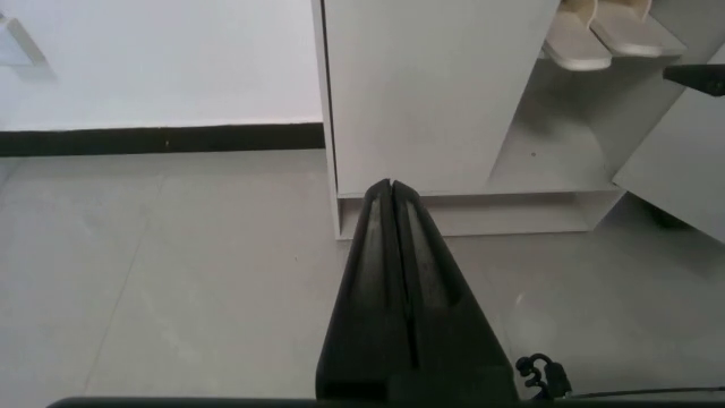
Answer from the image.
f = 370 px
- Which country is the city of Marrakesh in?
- Marrakesh is in Morocco.
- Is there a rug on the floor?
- No, the floor is bare.
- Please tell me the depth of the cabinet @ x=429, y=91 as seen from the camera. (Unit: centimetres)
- 36.3 centimetres
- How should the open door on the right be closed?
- Push its edge gently.
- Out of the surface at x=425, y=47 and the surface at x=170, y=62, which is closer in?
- The surface at x=425, y=47
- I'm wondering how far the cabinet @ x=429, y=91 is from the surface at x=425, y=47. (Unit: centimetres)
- 4.7 centimetres
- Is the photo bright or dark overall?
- Bright
